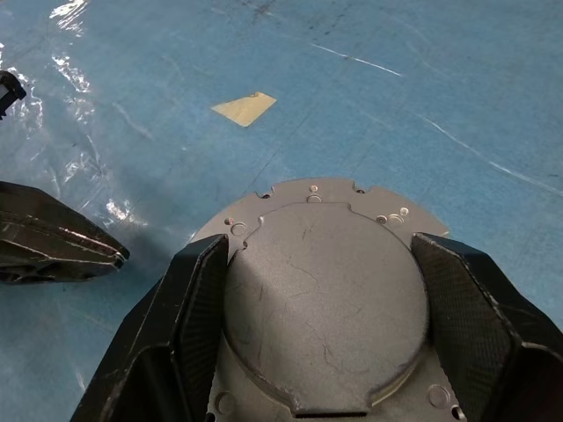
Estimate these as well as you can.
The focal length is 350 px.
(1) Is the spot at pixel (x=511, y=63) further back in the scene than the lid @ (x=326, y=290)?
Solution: yep
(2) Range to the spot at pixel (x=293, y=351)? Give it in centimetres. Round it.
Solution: About 8 centimetres.
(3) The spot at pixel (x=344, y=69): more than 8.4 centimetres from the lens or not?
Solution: yep
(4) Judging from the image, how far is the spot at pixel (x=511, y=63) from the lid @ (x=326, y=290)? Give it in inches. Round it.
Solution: I'd say 7 inches.
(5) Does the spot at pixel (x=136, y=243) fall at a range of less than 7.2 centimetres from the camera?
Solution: nope
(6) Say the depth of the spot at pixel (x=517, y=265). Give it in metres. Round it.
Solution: Roughly 0.13 metres.
